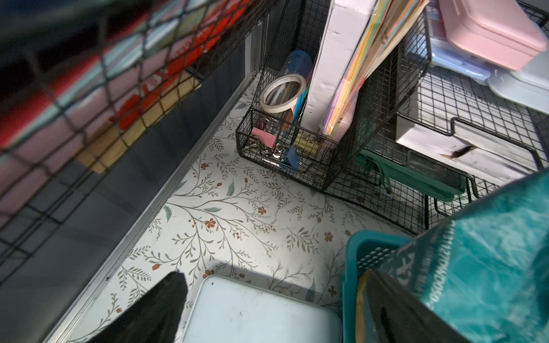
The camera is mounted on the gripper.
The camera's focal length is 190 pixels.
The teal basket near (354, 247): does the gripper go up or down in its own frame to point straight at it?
down

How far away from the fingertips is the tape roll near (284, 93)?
34.2 centimeters

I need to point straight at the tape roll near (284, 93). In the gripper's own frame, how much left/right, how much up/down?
right 2.0 centimeters, up 4.5 centimeters

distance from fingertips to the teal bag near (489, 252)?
12.3 centimeters

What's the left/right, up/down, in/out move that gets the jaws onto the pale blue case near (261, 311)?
left 1.7 centimeters, down 19.4 centimeters, forward 9.2 centimeters

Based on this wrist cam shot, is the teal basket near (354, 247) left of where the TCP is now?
no

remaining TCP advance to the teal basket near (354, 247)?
11.3 centimeters

